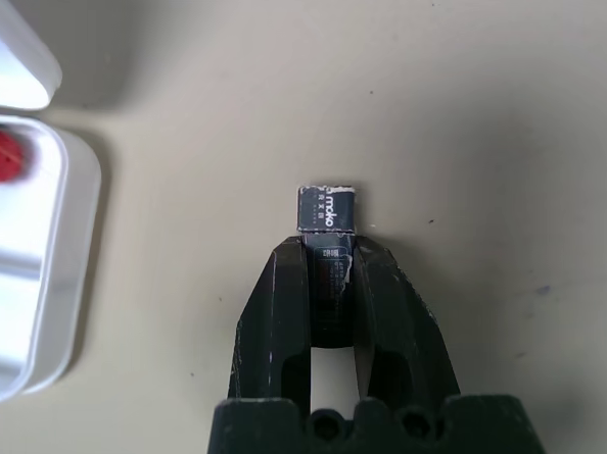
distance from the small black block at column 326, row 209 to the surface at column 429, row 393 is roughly 5.7 centimeters
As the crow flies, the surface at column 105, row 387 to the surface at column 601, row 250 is 15.4 centimeters.
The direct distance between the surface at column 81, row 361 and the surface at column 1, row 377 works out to 2.6 centimeters.
